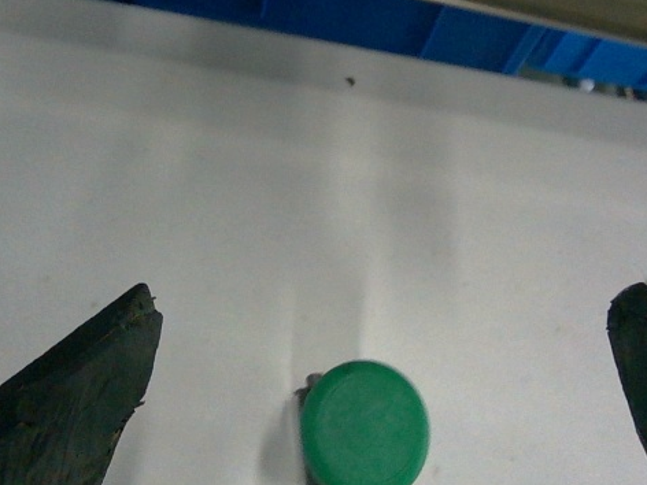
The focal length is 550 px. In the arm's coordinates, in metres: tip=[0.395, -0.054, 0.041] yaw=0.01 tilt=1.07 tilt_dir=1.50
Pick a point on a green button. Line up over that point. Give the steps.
Green button: pixel (363, 428)
Where the gripper would land: (333, 377)
Error right in the image ≈ 0.010 m
Error up in the image ≈ -0.013 m
Image right, in the arm's axes = (cos(yaw), sin(yaw)) = (cos(0.01), sin(0.01)) = (1.000, 0.010)
Image up, in the arm's axes = (-sin(yaw), cos(yaw)) = (-0.010, 1.000)
Move = error right × image right + error up × image up = 0.010 × (1.000, 0.010) + (-0.013) × (-0.010, 1.000) = (0.010, -0.013) m
Goal = tip + move = (0.395, -0.054) + (0.010, -0.013) = (0.405, -0.067) m
Length of the move = √(0.010² + (-0.013)²) = 0.016 m
Lined up to begin with (within 0.02 m)? 0.016 < 0.02, so yes
